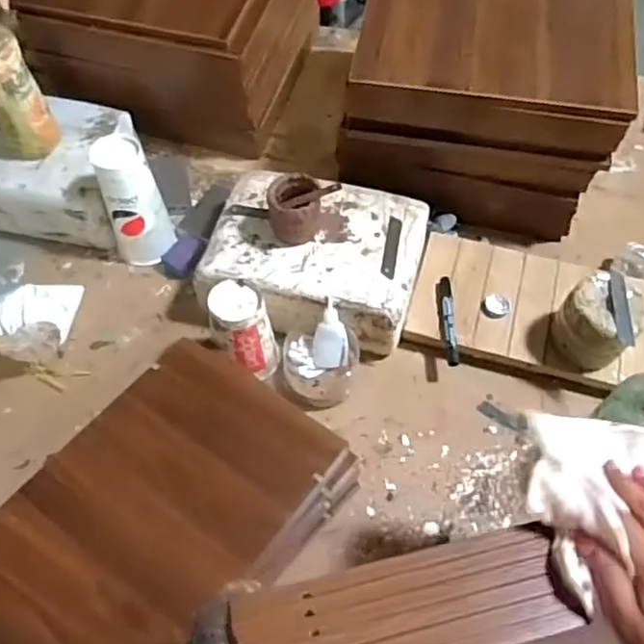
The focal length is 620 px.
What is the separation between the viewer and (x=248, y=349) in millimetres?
723

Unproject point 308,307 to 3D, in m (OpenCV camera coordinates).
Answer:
(-0.016, -0.017, 0.744)

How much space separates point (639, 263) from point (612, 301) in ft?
0.622

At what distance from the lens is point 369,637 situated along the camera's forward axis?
39.9 cm

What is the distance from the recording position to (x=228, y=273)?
749 millimetres

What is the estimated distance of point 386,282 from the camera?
0.742m

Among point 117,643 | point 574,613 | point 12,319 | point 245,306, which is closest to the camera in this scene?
point 574,613

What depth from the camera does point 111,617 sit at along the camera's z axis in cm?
52.0

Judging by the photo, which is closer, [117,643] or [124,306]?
[117,643]

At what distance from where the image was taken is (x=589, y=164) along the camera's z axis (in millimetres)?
794

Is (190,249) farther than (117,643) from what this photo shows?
Yes

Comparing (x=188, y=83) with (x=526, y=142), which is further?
(x=188, y=83)

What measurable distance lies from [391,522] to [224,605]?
1.008 feet

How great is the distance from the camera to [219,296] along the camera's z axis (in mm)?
698

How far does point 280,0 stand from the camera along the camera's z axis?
3.036 feet

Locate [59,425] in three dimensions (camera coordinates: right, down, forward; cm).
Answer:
(-31.1, 12.3, 73.3)

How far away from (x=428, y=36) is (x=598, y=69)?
207 mm

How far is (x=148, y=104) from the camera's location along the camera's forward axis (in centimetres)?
98.8

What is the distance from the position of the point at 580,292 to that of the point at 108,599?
58.2cm

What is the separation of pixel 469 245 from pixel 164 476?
511mm

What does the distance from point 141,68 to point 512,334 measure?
667 millimetres

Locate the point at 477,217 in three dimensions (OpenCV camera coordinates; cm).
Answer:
(22.9, -15.4, 92.6)

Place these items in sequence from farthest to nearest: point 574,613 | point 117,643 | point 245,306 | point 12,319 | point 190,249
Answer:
point 190,249, point 12,319, point 245,306, point 117,643, point 574,613
